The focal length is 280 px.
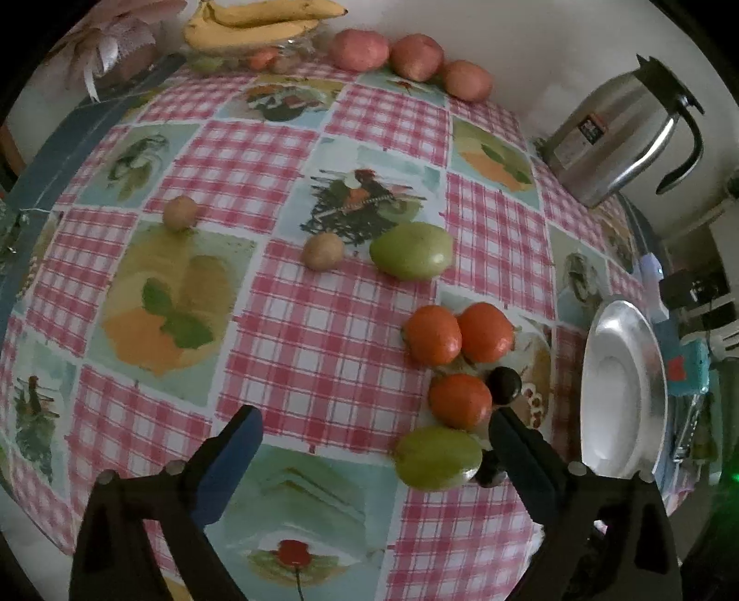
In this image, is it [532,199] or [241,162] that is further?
[532,199]

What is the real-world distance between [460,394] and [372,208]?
0.14m

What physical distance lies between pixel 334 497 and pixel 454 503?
0.260 ft

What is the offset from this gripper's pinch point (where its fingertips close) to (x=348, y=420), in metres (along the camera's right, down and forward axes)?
(-0.015, 0.020, 0.027)

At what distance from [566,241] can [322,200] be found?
10.14 inches

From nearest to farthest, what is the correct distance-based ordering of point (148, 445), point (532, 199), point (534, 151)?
point (148, 445), point (532, 199), point (534, 151)

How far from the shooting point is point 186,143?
0.18m

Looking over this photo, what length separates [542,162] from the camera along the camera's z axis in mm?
294

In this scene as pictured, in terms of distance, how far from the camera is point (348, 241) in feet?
0.62

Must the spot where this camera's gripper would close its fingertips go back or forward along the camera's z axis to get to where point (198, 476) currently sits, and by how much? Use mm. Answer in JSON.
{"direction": "back", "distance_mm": 70}

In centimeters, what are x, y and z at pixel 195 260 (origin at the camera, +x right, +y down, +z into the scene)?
(-11.9, -4.3, 15.9)

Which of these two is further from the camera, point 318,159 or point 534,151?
point 534,151

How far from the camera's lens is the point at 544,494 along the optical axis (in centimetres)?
6.1

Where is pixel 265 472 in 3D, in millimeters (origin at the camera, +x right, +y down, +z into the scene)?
(-61, 83, 137)

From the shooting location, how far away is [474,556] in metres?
0.14

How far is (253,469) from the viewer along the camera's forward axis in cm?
13.6

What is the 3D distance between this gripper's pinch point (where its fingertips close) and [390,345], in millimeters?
51

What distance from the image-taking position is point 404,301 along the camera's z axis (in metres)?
0.19

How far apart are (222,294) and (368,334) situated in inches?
3.76

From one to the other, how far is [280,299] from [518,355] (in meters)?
0.17

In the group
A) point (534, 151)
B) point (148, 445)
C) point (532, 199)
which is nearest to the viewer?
point (148, 445)

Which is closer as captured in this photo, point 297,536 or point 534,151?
point 297,536

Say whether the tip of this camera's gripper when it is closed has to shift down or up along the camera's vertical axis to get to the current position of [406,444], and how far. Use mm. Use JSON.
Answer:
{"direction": "down", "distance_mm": 28}

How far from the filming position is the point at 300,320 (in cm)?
16.7

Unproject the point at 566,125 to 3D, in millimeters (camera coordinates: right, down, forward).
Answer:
(258, -268, 244)

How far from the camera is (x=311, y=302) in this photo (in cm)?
17.1

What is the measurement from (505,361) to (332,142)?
0.754ft
